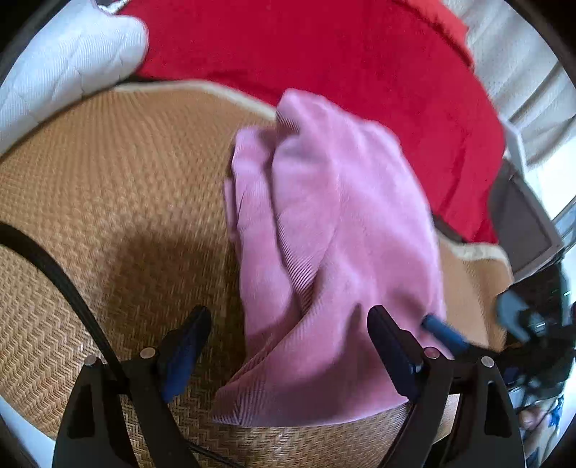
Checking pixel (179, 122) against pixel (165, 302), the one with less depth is pixel (165, 302).
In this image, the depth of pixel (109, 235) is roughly 6.0 inches.
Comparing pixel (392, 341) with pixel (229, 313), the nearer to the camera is pixel (392, 341).
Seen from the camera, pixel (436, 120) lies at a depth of 16.6 inches.
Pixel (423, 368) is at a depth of 2.5 inches.
